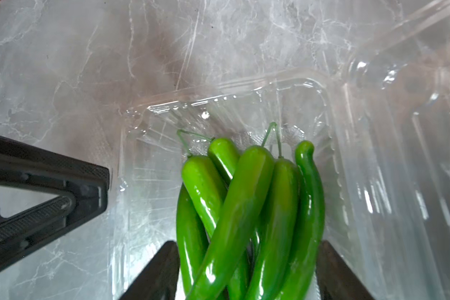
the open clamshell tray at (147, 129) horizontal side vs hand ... Left.
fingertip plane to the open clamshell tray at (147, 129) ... 12 cm.
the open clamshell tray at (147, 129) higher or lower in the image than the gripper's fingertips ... Higher.
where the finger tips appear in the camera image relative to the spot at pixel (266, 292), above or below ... Above.
